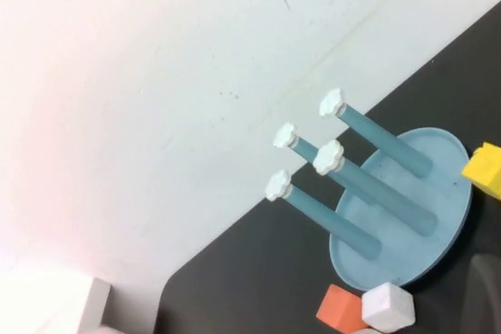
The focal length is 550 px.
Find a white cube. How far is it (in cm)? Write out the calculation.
Pixel: (387, 304)
Edges: (362, 318), (413, 298)
Size in pixels = sqrt((413 - 362)**2 + (318 - 298)**2) = 55 px
Real size ~ 3.7 cm
Distance from the camera = focal length * real size / size in pixels = 550 * 3.7 / 55 = 37.0 cm
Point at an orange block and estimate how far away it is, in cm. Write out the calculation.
Pixel: (341, 308)
Edges: (336, 329), (354, 295)
Size in pixels = sqrt((354 - 336)**2 + (329 - 295)**2) = 38 px
Real size ~ 2.7 cm
Distance from the camera = focal length * real size / size in pixels = 550 * 2.7 / 38 = 39.1 cm
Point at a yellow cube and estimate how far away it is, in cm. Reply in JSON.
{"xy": [494, 168], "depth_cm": 34.6}
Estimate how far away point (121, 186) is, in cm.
64.1
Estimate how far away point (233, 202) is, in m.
0.654
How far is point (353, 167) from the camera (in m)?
0.367
